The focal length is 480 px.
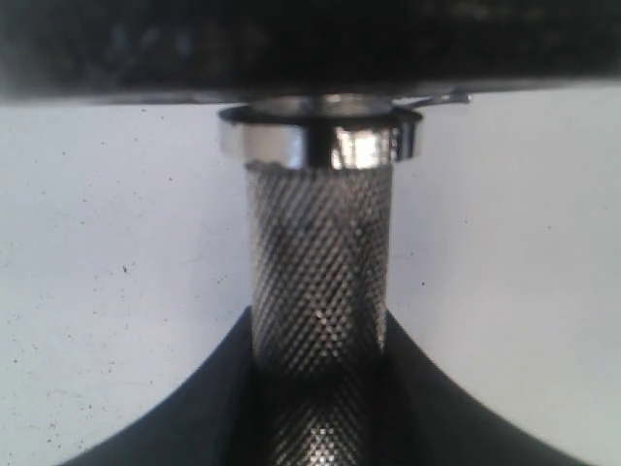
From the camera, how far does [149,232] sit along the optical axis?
0.574 feet

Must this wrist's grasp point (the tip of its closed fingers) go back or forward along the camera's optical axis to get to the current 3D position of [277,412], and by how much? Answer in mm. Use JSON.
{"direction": "back", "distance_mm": 31}

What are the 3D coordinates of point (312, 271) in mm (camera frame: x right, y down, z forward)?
(1, 10, 83)

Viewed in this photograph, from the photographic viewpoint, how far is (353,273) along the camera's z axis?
8.4 centimetres

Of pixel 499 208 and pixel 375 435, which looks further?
pixel 499 208

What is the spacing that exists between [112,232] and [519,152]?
157mm

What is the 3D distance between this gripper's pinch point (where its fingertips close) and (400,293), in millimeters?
68

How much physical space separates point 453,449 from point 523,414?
0.143 meters

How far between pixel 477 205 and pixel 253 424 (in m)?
0.130

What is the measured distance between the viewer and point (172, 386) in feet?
0.562

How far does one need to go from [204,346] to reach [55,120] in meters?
0.098

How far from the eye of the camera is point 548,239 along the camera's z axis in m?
0.186

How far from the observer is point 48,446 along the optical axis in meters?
0.166

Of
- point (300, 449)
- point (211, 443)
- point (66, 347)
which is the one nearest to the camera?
point (211, 443)

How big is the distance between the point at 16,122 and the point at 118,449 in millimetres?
152

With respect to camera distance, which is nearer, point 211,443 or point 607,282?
point 211,443

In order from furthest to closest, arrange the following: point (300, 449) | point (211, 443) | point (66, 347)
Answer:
point (66, 347)
point (300, 449)
point (211, 443)

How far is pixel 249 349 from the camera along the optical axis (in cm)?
9.2

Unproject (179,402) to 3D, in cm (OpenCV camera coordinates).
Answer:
(-2.0, 3.0, 7.5)

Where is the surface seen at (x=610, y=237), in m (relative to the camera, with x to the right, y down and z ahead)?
(0.118, 0.010, 0.188)

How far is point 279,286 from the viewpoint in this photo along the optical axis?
8.6 cm

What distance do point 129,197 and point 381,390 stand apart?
4.88 inches

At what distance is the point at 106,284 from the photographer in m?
0.172

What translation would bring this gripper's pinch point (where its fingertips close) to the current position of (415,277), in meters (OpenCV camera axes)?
(0.039, -0.007, 0.061)

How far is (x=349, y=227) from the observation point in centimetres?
8.3

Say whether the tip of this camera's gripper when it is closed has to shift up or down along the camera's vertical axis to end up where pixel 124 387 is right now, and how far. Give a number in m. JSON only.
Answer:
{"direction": "down", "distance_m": 0.030}
